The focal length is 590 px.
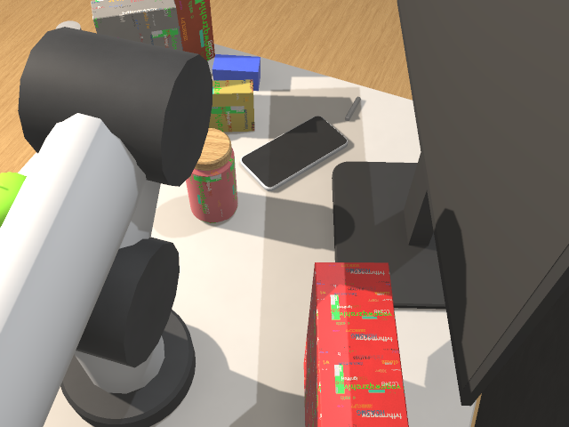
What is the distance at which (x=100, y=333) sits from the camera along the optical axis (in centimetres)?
44.7

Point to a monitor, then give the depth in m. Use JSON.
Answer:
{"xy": [473, 178], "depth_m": 0.456}

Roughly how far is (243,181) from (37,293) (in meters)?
0.44

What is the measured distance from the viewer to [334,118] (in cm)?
87.6

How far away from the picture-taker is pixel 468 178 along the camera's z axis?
18.39 inches

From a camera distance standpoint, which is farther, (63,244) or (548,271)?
(63,244)

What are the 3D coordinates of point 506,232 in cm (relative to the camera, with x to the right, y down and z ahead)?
(14.4, 1.2, 38.6)

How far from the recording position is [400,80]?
84.58 inches

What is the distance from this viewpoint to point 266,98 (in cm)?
89.9

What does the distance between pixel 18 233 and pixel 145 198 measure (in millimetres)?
102

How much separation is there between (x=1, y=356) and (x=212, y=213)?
1.268ft

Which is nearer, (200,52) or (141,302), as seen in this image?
(141,302)

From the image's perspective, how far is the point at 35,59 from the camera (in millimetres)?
437

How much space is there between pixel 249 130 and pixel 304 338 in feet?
1.08

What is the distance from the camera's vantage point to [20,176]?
715 millimetres

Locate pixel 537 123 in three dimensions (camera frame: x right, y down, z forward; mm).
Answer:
(146, -52, 343)

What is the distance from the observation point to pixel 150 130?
1.386 ft

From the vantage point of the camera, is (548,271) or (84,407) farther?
(84,407)

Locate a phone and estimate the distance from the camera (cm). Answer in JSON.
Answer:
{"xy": [293, 153], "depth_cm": 82.3}
